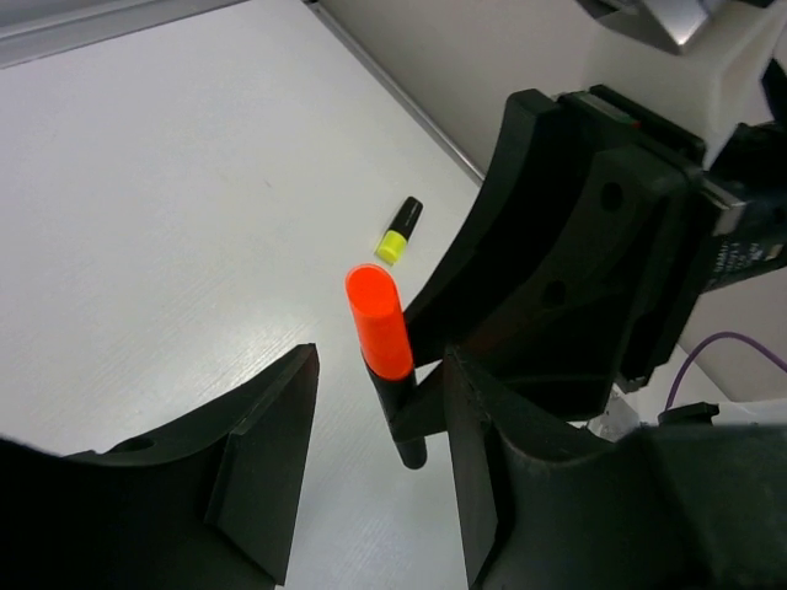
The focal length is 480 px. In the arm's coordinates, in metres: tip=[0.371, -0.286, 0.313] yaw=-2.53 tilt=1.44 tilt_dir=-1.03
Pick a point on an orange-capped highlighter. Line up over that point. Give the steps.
Orange-capped highlighter: pixel (379, 322)
Where the gripper would land: (214, 496)
Error right in the picture ~ -0.002 m
Error up in the picture ~ 0.009 m
Picture right, in the arm's axes = (cos(yaw), sin(yaw)) = (cos(-2.53), sin(-2.53)) = (-0.819, -0.574)
Picture up, in the arm's axes = (-sin(yaw), cos(yaw)) = (0.574, -0.819)
Move = error right * picture right + error up * picture up = -0.002 * (-0.819, -0.574) + 0.009 * (0.574, -0.819) = (0.007, -0.006) m
New position = tip + move = (0.371, -0.286) + (0.007, -0.006) = (0.378, -0.292) m
Distance to move = sqrt(0.007**2 + (-0.006)**2) = 0.009 m
Lined up before the move (within 0.02 m)? 0.009 < 0.02, so yes
